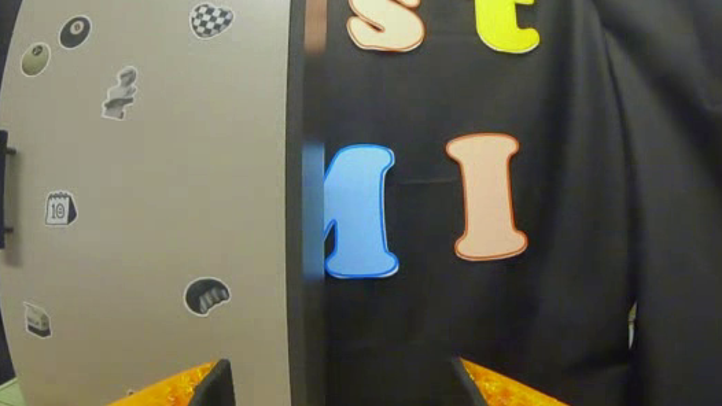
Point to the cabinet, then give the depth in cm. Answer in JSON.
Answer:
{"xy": [150, 203], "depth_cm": 44.5}

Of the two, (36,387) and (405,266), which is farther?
(405,266)

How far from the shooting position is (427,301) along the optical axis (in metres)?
1.062

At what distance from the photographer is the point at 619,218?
0.984 m

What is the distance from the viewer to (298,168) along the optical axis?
0.437 metres

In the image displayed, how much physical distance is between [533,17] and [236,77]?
3.572ft

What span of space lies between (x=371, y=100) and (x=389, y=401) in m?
0.898

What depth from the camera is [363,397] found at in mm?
1042

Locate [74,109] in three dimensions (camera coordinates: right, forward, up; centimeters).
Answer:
(-34.6, 43.9, 12.6)

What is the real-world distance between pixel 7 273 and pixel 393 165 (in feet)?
2.916

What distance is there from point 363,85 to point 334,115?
0.406 feet

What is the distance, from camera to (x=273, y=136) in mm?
436

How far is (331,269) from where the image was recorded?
1072 mm

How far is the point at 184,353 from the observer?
1.484ft

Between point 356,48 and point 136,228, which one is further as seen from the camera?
point 356,48

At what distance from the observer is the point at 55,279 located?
1.470ft

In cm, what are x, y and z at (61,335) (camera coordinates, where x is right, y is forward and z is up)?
(-38.5, 44.9, -20.1)
